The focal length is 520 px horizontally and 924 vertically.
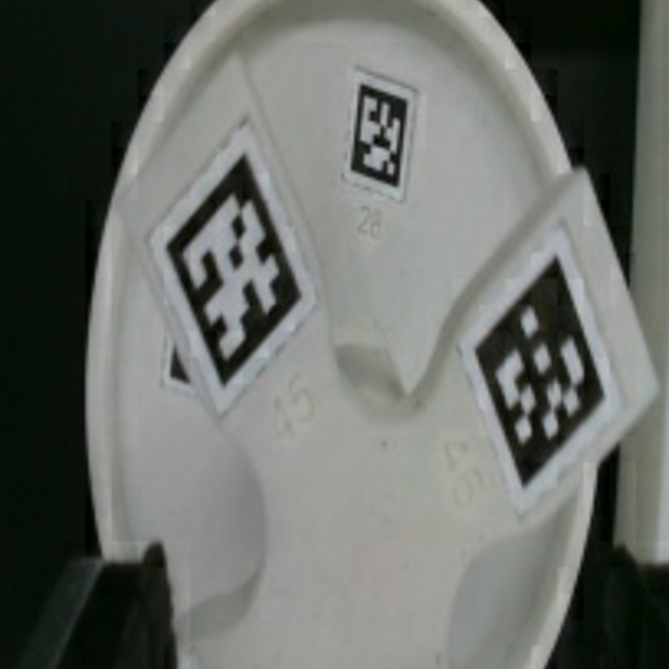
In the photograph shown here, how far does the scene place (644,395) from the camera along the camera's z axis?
0.11m

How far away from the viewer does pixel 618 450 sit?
8.82 inches

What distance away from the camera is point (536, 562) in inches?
8.64

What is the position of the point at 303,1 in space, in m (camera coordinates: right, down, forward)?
(-0.012, -0.073, 0.201)

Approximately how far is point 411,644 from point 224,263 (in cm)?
6.0

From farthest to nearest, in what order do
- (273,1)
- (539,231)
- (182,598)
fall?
(182,598) → (273,1) → (539,231)

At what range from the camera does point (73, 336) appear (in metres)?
0.22

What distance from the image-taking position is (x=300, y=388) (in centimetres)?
10.8

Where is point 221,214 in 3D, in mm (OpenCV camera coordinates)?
(-23, -14, 105)

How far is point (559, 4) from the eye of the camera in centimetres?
21.2

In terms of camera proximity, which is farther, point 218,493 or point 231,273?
point 218,493

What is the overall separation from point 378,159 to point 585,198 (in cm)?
11.5

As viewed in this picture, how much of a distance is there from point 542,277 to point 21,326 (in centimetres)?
20.5

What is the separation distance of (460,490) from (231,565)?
0.451ft

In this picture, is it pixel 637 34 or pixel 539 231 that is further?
pixel 637 34

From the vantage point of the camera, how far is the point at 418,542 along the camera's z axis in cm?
11.0

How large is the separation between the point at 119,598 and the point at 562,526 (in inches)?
7.53

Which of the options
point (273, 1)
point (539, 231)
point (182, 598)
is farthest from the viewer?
point (182, 598)

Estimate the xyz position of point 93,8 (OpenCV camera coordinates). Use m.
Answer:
(-0.096, -0.073, 0.210)

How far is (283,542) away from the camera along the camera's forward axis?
11.0cm

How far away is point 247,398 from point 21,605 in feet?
0.57

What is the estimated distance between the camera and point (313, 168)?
21.1cm

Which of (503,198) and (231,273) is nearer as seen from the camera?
(231,273)
